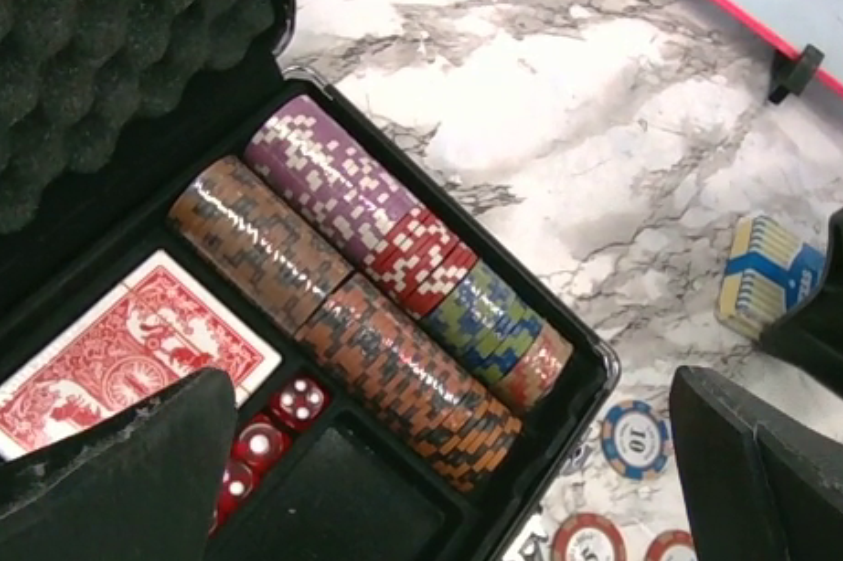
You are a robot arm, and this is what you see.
side shift to align with the red die at pixel (300, 402) - 0.068 meters to the left
forward fingertip travel left to the red die at pixel (300, 402) - 0.085 meters
